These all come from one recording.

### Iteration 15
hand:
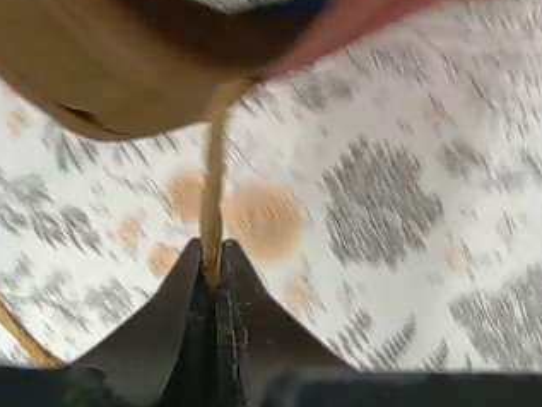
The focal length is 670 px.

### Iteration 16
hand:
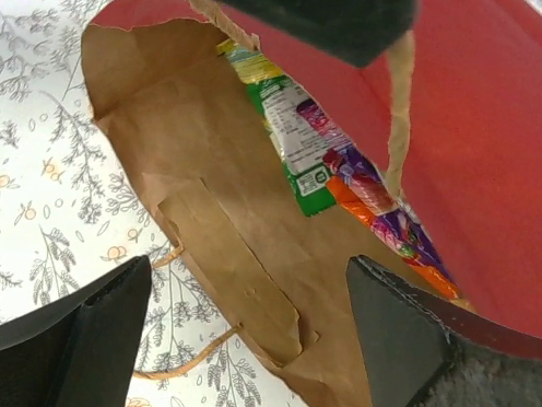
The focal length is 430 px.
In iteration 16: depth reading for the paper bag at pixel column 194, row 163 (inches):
13.4

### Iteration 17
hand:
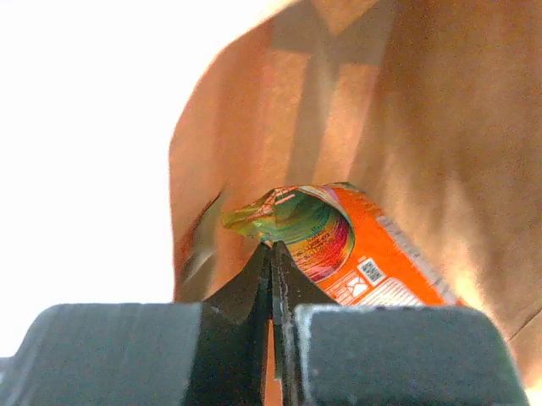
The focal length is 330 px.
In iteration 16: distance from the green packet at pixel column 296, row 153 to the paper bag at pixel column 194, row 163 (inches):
3.2

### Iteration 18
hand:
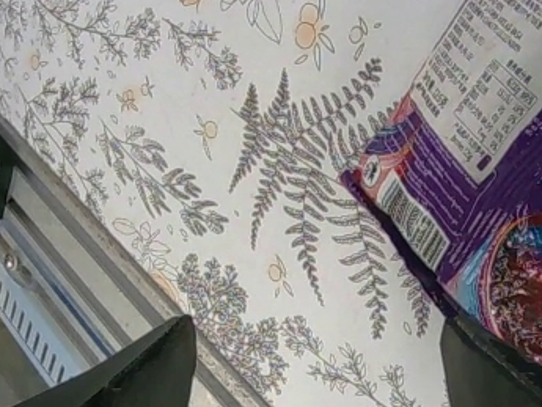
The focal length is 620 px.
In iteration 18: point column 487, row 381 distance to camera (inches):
4.2
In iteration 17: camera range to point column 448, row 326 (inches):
1.3
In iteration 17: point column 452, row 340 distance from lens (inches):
1.3
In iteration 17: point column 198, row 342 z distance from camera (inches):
1.3
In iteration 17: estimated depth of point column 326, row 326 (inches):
1.3
